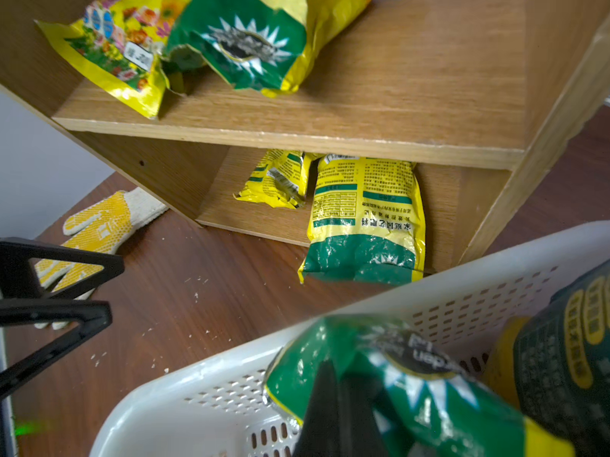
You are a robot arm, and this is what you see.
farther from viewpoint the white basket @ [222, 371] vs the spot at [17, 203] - the spot at [17, 203]
